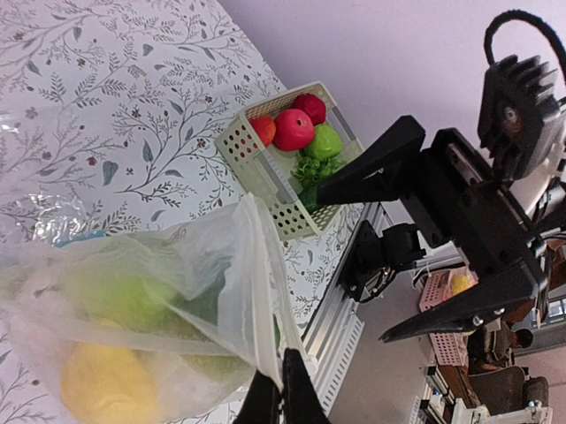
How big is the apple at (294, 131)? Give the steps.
Actual size ≈ 7.3 cm
Edge pixels: (294, 109), (294, 150)
Size in the image = 150 - 109 = 41 px
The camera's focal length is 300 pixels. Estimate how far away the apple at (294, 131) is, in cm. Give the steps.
Distance from the camera = focal length · actual size / size in the image = 300 · 7.3 / 41 = 53.4 cm
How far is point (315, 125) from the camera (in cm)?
55.9
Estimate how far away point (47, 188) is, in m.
0.255
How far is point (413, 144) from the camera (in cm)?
17.1
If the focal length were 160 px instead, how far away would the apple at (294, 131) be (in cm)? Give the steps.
Distance from the camera = focal length · actual size / size in the image = 160 · 7.3 / 41 = 28.5 cm
